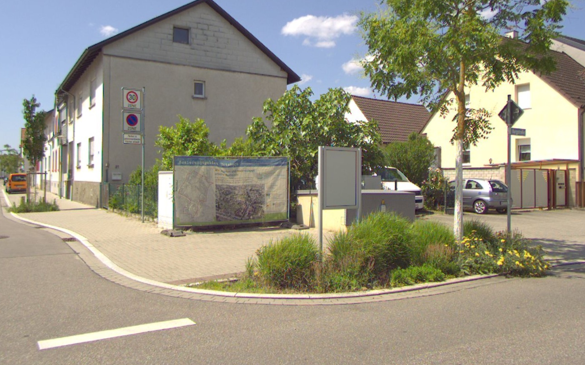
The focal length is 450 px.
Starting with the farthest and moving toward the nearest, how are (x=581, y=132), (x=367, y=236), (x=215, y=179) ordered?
1. (x=581, y=132)
2. (x=215, y=179)
3. (x=367, y=236)

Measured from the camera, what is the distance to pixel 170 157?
11211 mm

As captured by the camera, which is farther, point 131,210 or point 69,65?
point 69,65

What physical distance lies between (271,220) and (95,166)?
11.8 m

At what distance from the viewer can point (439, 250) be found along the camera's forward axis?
25.4 feet

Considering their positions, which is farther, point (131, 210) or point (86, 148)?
point (86, 148)

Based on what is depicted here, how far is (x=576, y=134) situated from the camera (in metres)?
24.7

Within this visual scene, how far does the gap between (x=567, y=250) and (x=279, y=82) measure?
17719 mm

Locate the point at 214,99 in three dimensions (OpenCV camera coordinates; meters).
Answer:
(-4.15, -4.22, 23.17)

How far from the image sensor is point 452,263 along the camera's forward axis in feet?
26.2

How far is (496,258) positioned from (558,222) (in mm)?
9789

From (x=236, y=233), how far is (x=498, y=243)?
5.74m

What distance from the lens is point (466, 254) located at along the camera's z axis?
28.2 ft

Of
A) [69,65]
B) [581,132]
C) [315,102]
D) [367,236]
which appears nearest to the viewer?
[367,236]

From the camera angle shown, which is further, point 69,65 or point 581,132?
point 581,132

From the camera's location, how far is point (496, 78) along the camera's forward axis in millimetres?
10494

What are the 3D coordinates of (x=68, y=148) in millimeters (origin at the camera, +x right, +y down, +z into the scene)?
(-15627, -2254, 29794)

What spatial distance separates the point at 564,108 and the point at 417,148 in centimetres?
1018

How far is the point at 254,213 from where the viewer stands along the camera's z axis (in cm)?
1258

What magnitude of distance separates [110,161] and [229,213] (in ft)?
35.1

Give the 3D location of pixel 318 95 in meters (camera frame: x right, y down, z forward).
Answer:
(0.86, -2.93, 15.75)

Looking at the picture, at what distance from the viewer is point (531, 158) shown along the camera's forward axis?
23687 mm

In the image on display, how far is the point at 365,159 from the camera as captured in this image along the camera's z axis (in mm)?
15960
